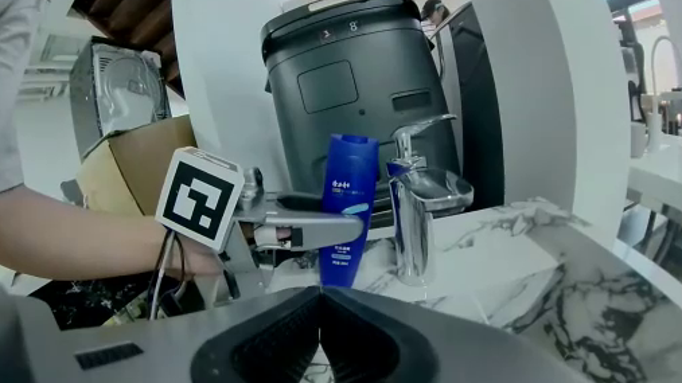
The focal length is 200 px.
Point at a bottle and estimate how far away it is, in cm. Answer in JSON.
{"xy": [350, 203], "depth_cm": 19.0}
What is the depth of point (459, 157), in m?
0.767
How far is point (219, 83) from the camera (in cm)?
58.3
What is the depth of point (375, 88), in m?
0.515
